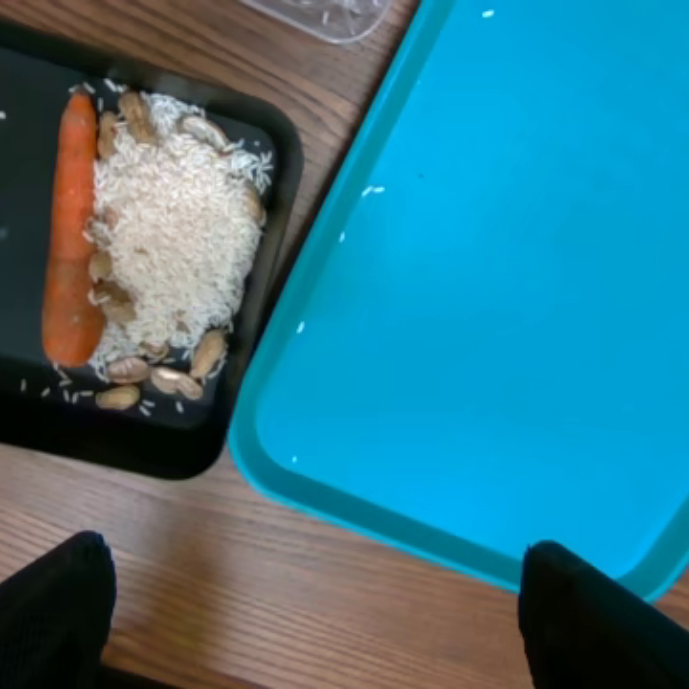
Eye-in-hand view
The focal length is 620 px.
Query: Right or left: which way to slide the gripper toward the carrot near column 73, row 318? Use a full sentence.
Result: Measured against the claw, the carrot lies left.
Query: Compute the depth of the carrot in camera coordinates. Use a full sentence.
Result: The scene depth at the carrot is 293 millimeters.
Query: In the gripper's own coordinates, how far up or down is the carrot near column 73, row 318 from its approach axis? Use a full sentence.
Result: Move 45 millimeters down.
